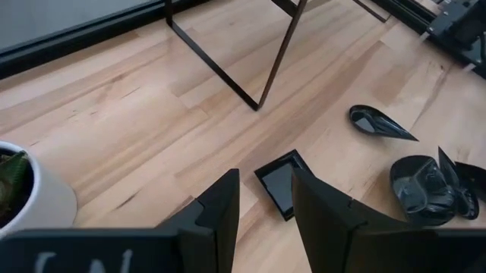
direction to move the green plant near 14,163 to reach the black square plate near 274,174, left or right: right
toward the green plant near 14,163, the camera-relative depth direction for the black square plate near 274,174: closer
